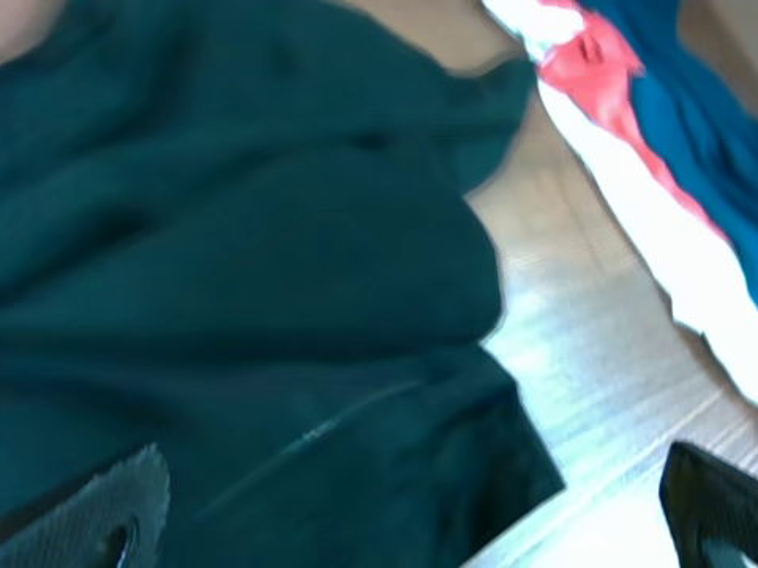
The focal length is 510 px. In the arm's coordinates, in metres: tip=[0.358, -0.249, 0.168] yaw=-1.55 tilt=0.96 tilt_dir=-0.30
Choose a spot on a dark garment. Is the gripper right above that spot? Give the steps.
Dark garment: pixel (206, 278)
Spot straight below the gripper: (260, 497)
Offset right in the picture ≈ -0.043 m
Offset up in the picture ≈ 0.106 m
Picture right, in the arm's axes = (cos(yaw), sin(yaw)) = (cos(-1.55), sin(-1.55)) = (0.021, -1.000)
Picture up, in the arm's axes = (-sin(yaw), cos(yaw)) = (1.000, 0.021)
Move = offset right × picture right + offset up × picture up = -0.043 × (0.021, -1.000) + 0.106 × (1.000, 0.021) = (0.105, 0.045) m
New position = tip + move = (0.358, -0.249) + (0.105, 0.045) = (0.463, -0.204) m
Length of the move = √(0.105² + 0.045²) = 0.114 m
Lined up (within 0.02 m)? 0.114 ≥ 0.02, so no
